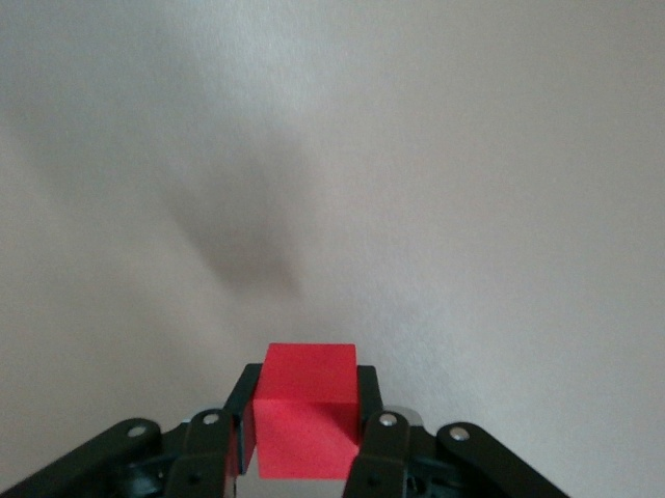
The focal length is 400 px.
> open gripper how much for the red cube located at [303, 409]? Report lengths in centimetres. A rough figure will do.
3
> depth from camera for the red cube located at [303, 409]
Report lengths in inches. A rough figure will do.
5
